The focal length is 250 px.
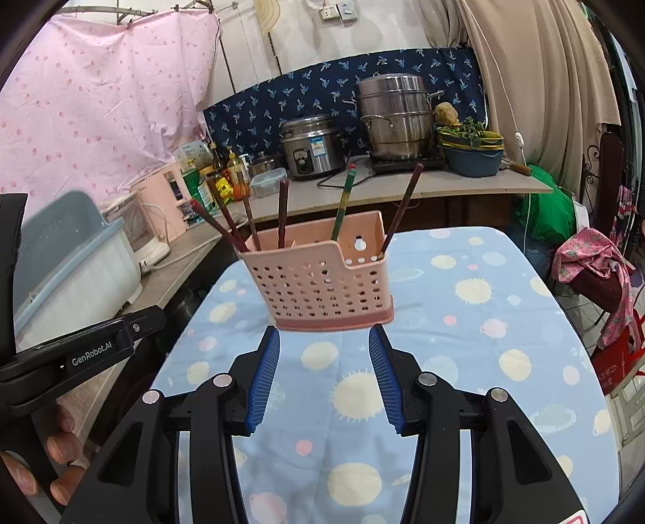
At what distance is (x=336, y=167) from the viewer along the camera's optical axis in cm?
96.7

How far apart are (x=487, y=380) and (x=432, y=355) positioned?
79 mm

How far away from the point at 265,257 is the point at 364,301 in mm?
142

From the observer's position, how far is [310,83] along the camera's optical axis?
94.4 centimetres

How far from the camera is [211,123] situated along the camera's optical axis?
111.3cm

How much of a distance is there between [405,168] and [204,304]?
76.8 centimetres

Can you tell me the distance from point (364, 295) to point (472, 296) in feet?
0.582

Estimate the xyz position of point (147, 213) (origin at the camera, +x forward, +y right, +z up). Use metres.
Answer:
(0.635, -0.563, 0.185)

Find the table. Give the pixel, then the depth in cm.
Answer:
(470,336), 28.3 cm

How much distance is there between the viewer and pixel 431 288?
0.377 m

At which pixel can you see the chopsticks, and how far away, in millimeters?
(282, 214), 256 millimeters

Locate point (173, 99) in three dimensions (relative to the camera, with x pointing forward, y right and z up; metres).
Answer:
(0.812, -0.712, 0.814)

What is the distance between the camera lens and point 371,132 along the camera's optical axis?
0.797m

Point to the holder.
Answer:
(327, 284)

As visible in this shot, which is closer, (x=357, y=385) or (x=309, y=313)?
(x=357, y=385)

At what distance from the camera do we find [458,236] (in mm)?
480

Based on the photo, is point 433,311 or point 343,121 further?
point 343,121

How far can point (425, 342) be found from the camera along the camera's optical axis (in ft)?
0.982

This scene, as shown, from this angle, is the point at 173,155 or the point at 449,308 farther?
the point at 173,155

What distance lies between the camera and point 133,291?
17.90 inches
